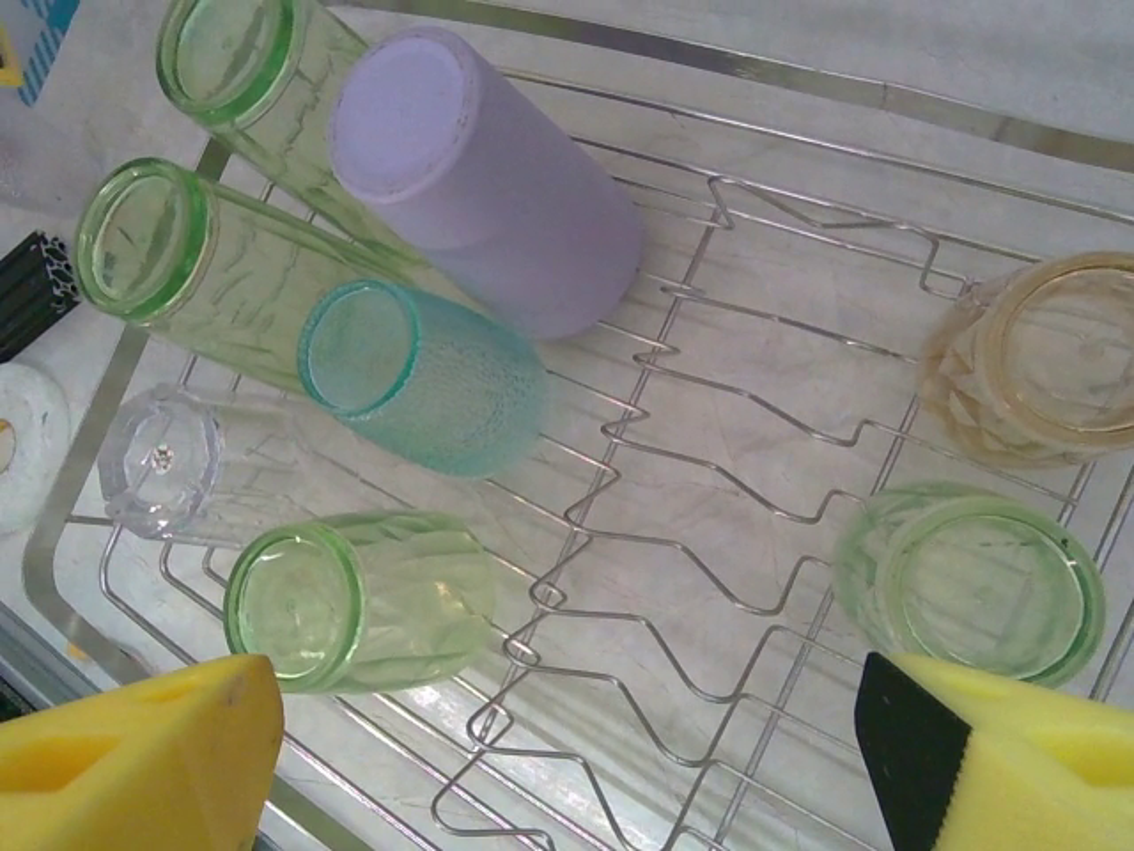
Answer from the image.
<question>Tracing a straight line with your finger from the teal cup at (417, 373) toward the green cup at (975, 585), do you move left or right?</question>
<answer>right</answer>
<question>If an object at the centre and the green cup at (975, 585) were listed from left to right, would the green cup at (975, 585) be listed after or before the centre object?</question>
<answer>after</answer>
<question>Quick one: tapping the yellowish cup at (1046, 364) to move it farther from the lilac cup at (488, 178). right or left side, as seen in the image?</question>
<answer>left</answer>
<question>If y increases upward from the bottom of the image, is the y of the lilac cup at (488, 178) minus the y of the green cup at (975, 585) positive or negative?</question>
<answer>positive</answer>
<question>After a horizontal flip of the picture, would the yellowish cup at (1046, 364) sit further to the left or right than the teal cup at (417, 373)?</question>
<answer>left</answer>
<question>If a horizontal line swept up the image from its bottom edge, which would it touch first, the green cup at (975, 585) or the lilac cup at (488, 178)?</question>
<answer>the green cup</answer>
